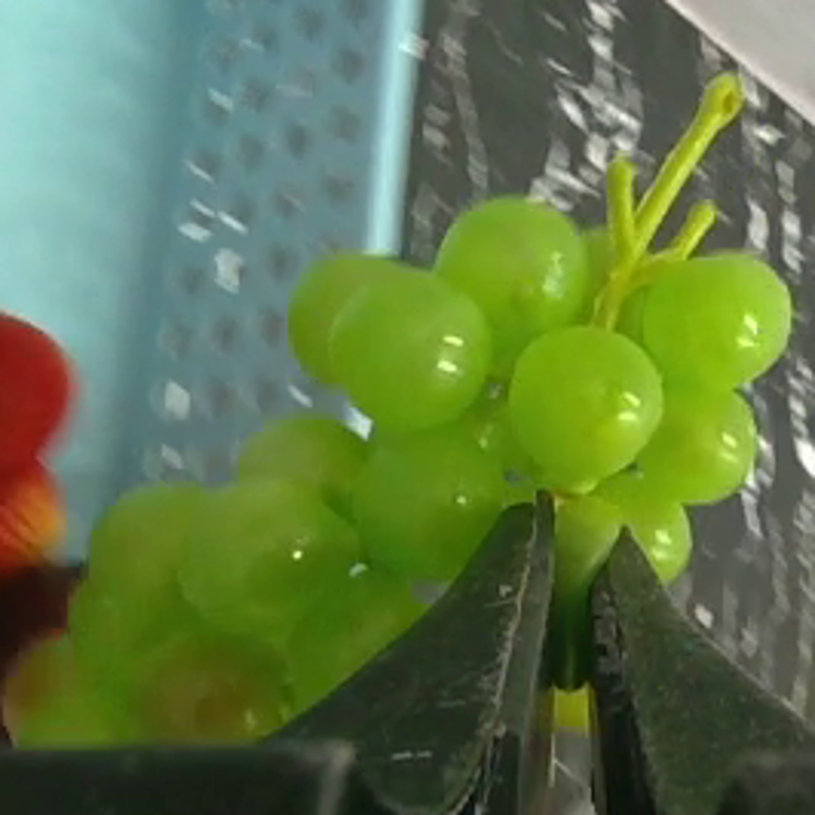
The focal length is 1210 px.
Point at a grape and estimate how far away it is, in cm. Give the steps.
Position in the image: (546, 384)
Edges: (513, 445), (652, 359)
Apparent size = √((652 - 513)² + (445 - 359)²) = 163 px
Actual size ≈ 1.9 cm
Depth = focal length · actual size / apparent size = 1210 · 1.9 / 163 = 14.1 cm
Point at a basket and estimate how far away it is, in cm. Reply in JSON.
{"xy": [240, 16], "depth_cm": 29.7}
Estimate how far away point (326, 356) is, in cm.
15.3
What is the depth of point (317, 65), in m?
0.28
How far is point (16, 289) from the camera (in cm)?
27.2
